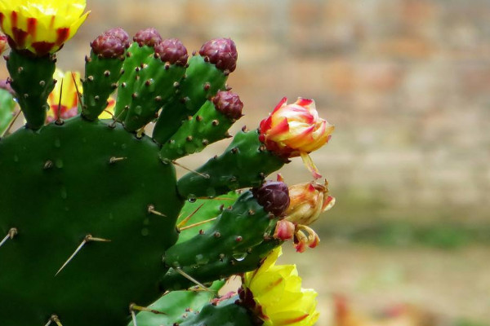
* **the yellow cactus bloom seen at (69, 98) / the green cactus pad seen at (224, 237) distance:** 18 cm
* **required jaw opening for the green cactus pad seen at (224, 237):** 2 cm
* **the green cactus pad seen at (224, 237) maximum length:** 5 cm
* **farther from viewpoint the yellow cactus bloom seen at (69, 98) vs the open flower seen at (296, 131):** the yellow cactus bloom
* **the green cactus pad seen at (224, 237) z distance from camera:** 61 cm
